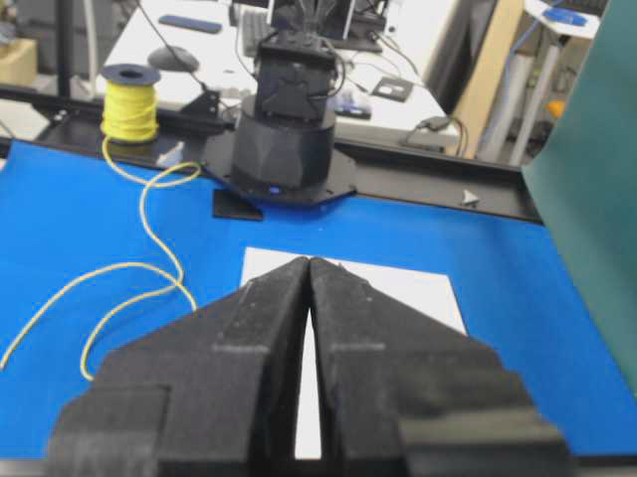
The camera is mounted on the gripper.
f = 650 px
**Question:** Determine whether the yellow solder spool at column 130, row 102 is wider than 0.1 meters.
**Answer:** No

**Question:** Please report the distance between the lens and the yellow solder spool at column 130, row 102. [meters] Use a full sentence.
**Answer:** The distance between the lens and the yellow solder spool at column 130, row 102 is 0.765 meters.

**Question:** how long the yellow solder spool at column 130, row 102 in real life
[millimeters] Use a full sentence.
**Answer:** A ruler laid along the yellow solder spool at column 130, row 102 would read about 100 millimeters.

